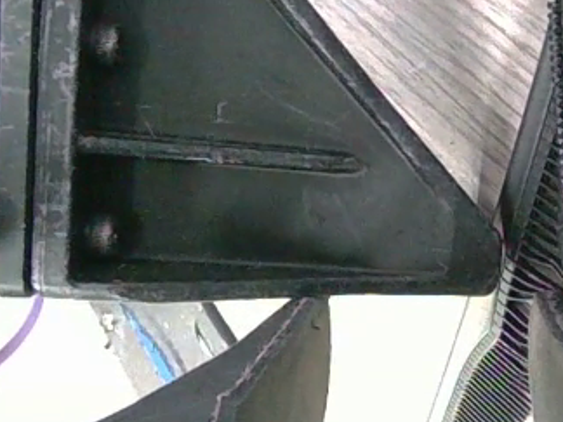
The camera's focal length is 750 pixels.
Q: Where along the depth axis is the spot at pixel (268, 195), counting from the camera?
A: Roughly 13 centimeters.
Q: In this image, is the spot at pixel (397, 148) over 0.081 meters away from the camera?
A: Yes.
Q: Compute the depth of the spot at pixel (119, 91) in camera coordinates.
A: About 12 centimeters from the camera.
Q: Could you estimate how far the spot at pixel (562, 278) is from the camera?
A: Estimated at 13 centimeters.
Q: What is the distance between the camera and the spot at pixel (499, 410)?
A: Looks like 16 centimeters.
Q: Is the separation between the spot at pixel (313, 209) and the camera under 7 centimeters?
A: No.
